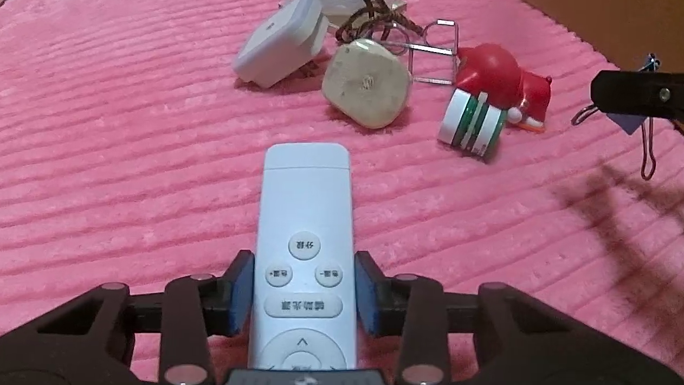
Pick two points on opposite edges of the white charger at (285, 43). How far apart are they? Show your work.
Real span: about 7.2 cm
Endpoints: (242, 81), (323, 10)
Apparent span = sqrt((323 - 242)^2 + (81 - 10)^2) = 108 px
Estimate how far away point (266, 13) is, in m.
0.35
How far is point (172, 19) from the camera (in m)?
0.36
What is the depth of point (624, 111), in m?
0.13
